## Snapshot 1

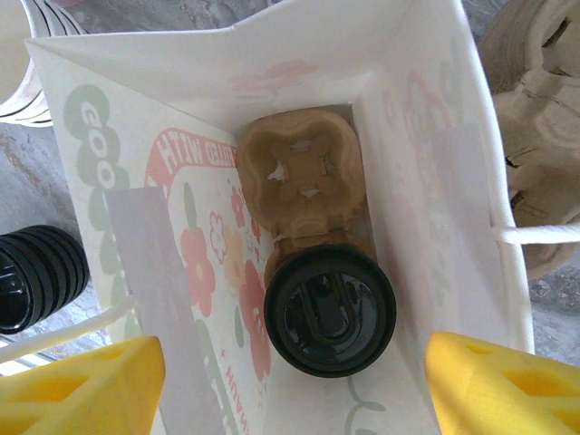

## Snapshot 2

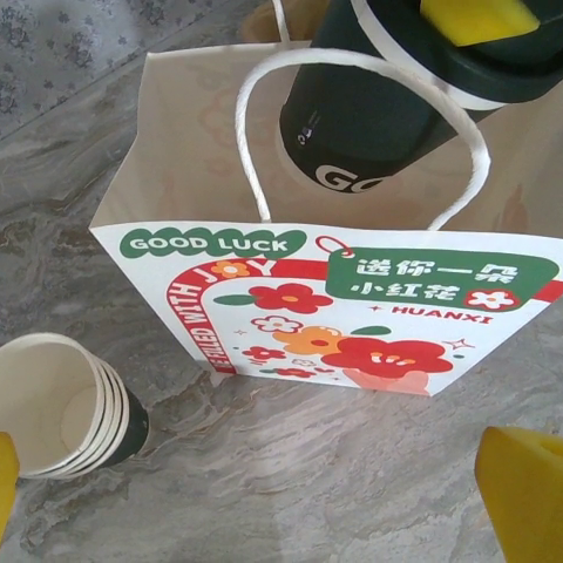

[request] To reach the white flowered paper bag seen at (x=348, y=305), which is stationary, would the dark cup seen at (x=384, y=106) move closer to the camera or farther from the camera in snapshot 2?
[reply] farther
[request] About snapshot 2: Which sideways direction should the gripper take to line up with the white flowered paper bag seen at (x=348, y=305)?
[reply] right
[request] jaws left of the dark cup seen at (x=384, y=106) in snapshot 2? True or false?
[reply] true
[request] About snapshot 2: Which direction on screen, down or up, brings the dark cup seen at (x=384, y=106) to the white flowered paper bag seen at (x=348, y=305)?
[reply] down
